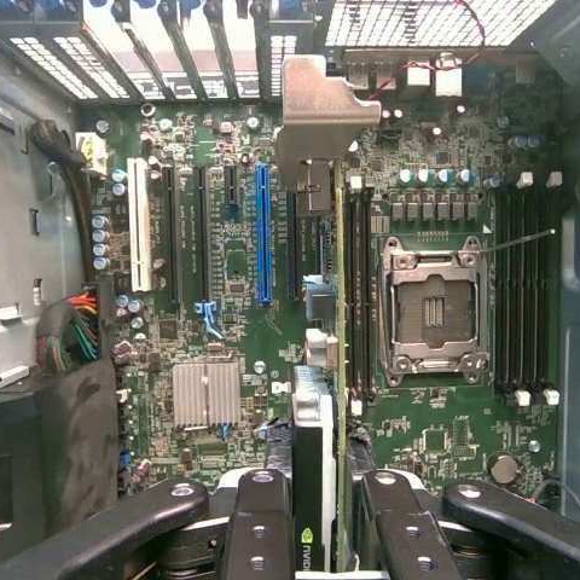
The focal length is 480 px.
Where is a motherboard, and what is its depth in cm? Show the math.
Pixel: (222, 271)
Endpoints: (112, 276), (557, 280)
Size in the image = sqrt((557 - 112)^2 + (280 - 276)^2) = 445 px
Actual size ≈ 30.5 cm
Depth = focal length * actual size / size in the image = 480 * 30.5 / 445 = 32.9 cm
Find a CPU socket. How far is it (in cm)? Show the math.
Pixel: (431, 290)
Endpoints: (431, 252), (435, 372)
Size in the image = sqrt((435 - 431)^2 + (372 - 252)^2) = 120 px
Actual size ≈ 8.3 cm
Depth = focal length * actual size / size in the image = 480 * 8.3 / 120 = 33.2 cm
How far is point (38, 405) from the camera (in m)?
0.210
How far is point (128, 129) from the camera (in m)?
0.314
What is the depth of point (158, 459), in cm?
32.8
